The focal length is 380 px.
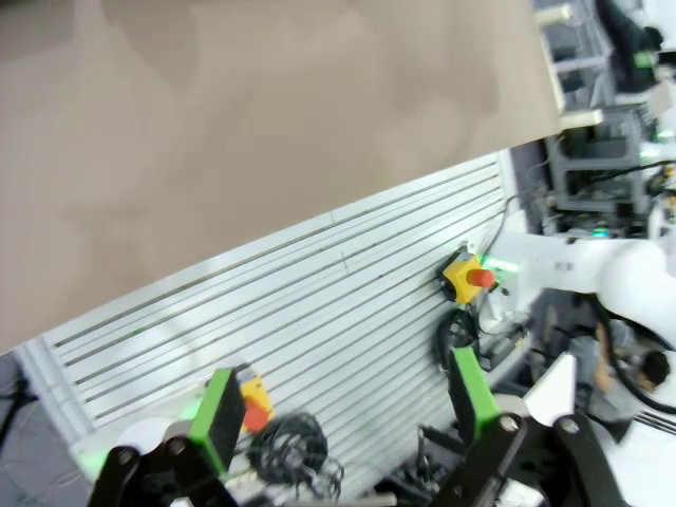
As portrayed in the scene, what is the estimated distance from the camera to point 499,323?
2.879 feet

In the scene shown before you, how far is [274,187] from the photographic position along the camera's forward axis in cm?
41.8

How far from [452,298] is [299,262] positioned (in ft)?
1.173

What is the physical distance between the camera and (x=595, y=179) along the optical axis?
2181 millimetres

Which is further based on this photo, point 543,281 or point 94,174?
point 543,281

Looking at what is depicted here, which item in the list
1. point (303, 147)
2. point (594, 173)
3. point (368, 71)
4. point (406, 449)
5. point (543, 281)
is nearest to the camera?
point (303, 147)

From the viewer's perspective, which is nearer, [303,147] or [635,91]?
[303,147]

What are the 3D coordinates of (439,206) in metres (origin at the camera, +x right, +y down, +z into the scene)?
(0.200, -0.109, 0.754)

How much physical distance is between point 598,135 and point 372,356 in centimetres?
237.9

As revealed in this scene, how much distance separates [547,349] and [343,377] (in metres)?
2.510

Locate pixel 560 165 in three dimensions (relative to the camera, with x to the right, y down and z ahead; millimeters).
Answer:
(1455, -631, 2205)

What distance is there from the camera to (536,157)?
227.0 centimetres

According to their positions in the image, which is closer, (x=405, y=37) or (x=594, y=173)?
(x=405, y=37)

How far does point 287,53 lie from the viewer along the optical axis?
0.403m

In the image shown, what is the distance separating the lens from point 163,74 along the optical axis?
0.334 m

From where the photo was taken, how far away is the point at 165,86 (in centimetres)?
33.7

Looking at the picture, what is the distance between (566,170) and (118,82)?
2.620m

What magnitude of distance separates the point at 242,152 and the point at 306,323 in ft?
1.049

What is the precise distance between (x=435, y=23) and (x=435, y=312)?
55.5cm

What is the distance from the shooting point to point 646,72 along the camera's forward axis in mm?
466

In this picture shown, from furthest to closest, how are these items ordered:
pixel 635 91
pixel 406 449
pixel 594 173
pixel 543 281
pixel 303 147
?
pixel 594 173
pixel 406 449
pixel 543 281
pixel 635 91
pixel 303 147

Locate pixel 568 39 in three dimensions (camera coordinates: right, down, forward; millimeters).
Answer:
(2112, -2048, 2683)

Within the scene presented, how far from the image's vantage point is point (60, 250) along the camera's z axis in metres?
0.301
